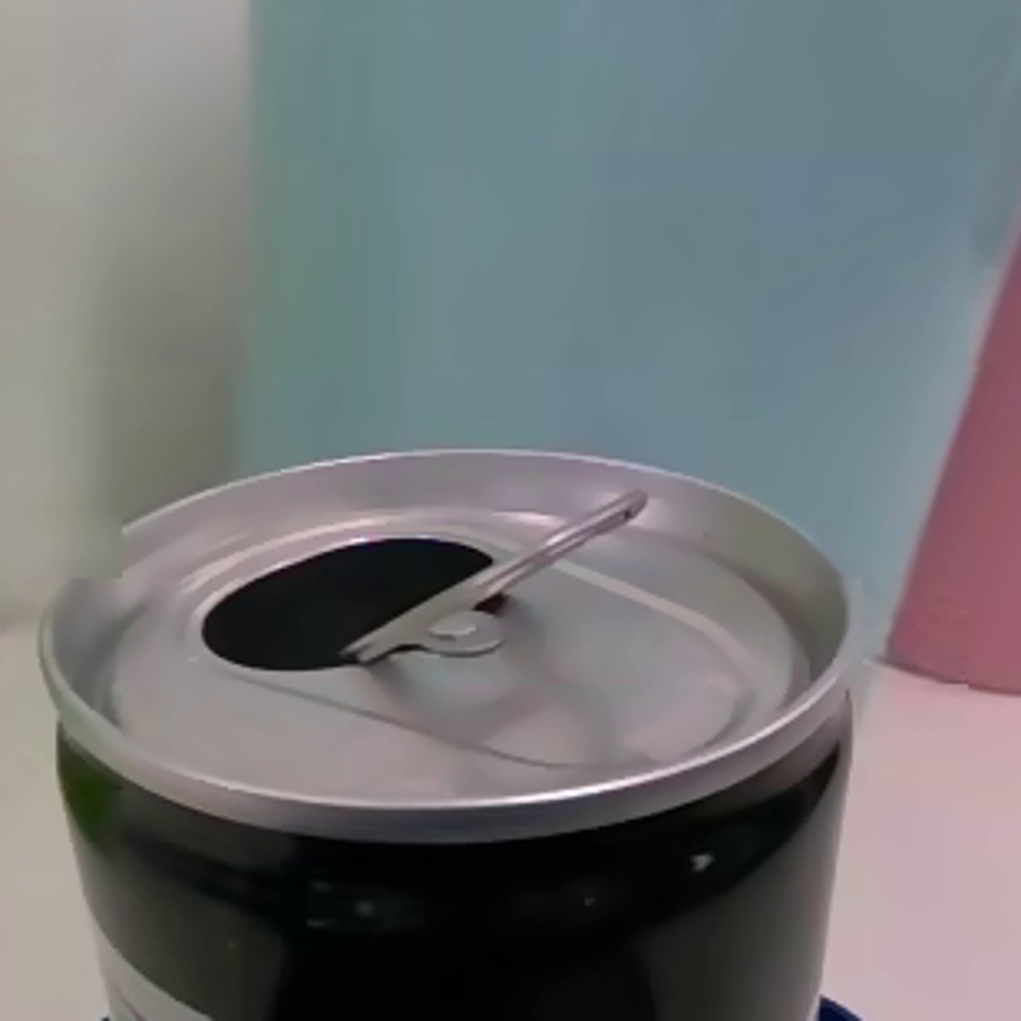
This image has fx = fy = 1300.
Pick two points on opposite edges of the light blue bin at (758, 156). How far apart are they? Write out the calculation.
Actual size ≈ 13.7 cm
Opposite edges: (253, 62), (1005, 256)
Apparent size = √((1005 − 253)² + (256 − 62)²) = 777 px
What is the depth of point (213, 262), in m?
0.36
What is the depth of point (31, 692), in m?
0.36
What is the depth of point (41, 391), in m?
0.36
